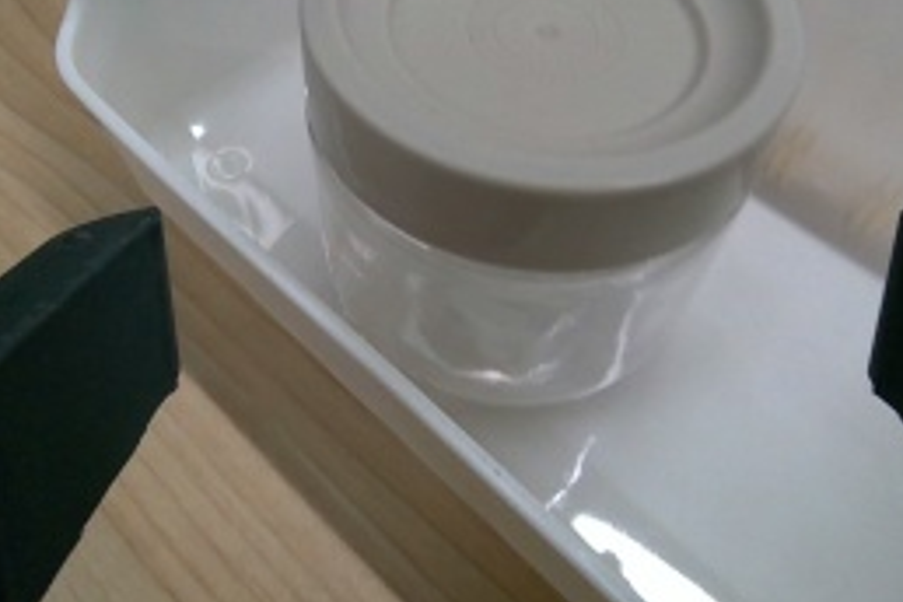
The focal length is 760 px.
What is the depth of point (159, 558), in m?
0.15
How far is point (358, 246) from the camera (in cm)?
13.7
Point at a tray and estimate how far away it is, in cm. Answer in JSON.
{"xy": [729, 488], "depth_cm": 16.3}
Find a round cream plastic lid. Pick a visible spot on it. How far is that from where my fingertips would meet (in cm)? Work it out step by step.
Where the fingertips would meet: pixel (513, 239), depth ≈ 11.2 cm
Round cream plastic lid: pixel (551, 29), depth ≈ 12.5 cm
Ahead = object depth − fingertip depth = 12.5 − 11.2 = 1.3 cm
Right of the fingertips ≈ 0.7 cm
Down from the fingertips ≈ -3.4 cm
Straight-line distance = √(ahead² + right² + down²) = √(1.3² + 0.7² + (-3.4)²) = 3.7 cm
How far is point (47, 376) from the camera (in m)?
0.07
